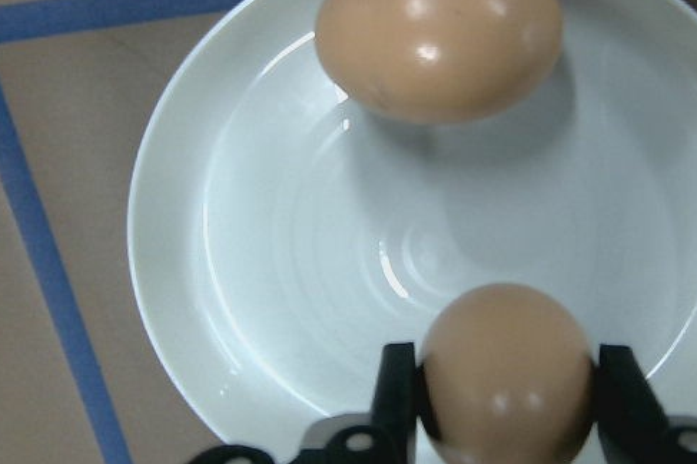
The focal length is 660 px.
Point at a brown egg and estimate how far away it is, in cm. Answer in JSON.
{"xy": [508, 378], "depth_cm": 13.6}
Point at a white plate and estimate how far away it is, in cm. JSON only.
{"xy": [696, 254], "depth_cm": 19.9}
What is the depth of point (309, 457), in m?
0.106
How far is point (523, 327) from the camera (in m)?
0.143
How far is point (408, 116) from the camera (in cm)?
16.1
